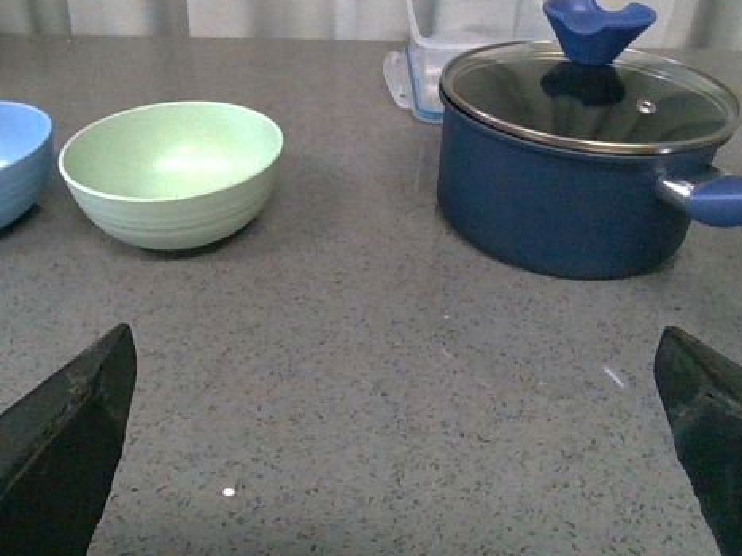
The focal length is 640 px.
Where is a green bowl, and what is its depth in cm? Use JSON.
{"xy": [169, 175], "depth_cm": 44.9}
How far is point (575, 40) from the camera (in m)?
0.360
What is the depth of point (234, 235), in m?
0.407
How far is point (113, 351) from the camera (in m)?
0.090
